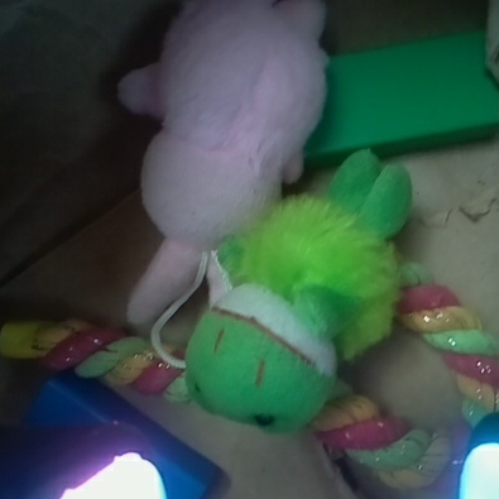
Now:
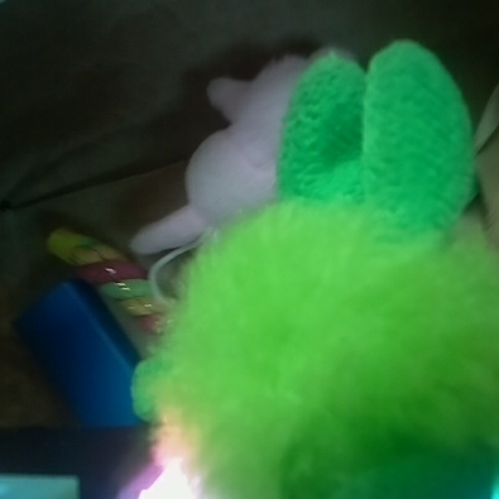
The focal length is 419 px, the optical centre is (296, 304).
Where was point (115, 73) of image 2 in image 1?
[15, 113]
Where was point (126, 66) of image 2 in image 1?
[24, 99]
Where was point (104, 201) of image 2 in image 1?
[65, 267]
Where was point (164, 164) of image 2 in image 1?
[119, 200]
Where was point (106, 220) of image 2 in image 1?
[75, 288]
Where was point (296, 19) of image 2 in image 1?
out of view
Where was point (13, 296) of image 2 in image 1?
[4, 407]
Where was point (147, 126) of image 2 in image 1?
[81, 163]
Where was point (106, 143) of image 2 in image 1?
[42, 199]
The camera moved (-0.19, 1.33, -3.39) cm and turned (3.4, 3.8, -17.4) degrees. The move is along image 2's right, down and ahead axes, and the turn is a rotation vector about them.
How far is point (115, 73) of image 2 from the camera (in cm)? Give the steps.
Match in image 1: (15, 113)
Lens distortion: too large to triangulate
Estimated depth ≈ 13.5 cm
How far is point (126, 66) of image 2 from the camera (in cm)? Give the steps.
Match in image 1: (24, 99)
Lens distortion: too large to triangulate
Estimated depth ≈ 13.5 cm
